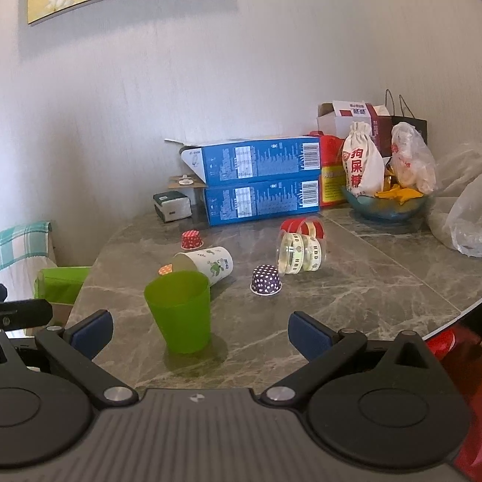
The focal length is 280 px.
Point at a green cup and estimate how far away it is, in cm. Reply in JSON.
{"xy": [180, 320], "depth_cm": 28.5}
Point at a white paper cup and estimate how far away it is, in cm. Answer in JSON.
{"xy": [213, 261], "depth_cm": 41.8}
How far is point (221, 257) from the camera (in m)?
0.432
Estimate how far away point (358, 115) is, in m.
0.741
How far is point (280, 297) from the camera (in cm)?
38.9
